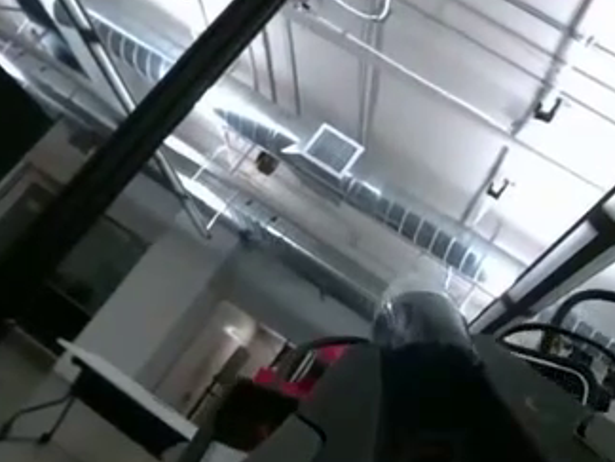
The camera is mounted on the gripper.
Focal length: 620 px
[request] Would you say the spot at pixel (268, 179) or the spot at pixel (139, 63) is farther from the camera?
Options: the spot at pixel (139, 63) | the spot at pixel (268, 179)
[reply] the spot at pixel (268, 179)
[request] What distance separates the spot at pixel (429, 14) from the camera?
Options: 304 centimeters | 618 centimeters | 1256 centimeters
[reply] 304 centimeters
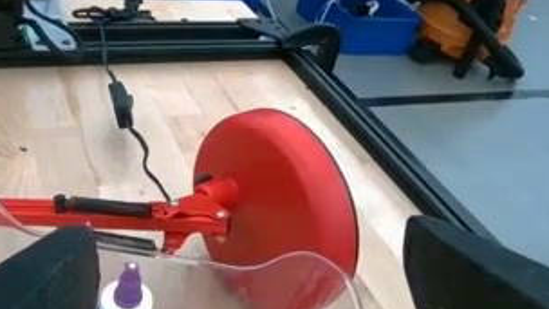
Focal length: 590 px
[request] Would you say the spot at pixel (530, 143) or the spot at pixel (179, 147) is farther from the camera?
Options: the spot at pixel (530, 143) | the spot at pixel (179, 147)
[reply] the spot at pixel (530, 143)
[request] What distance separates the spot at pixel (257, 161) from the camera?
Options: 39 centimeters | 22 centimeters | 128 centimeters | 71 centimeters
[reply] 39 centimeters
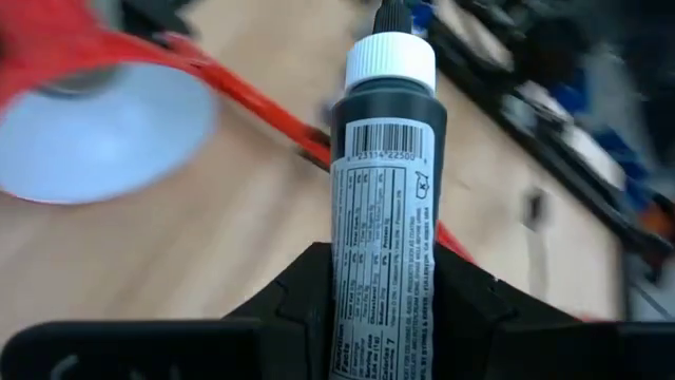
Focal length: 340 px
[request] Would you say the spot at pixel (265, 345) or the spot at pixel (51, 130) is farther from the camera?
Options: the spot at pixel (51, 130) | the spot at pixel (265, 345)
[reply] the spot at pixel (51, 130)
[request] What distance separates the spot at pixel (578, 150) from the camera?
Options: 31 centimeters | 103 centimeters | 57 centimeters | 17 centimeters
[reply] 57 centimeters
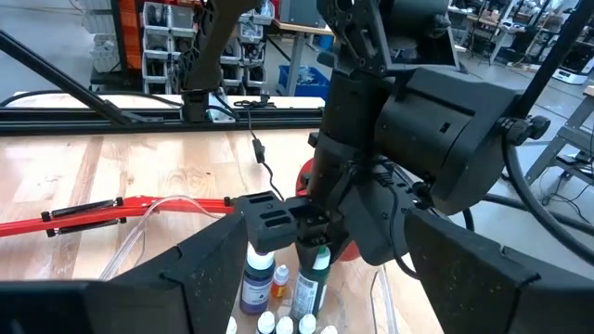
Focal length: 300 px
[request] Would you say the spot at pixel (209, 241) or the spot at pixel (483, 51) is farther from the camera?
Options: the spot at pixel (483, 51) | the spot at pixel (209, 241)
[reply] the spot at pixel (483, 51)
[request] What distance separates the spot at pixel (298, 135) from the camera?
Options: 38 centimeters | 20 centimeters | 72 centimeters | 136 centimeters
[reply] 72 centimeters
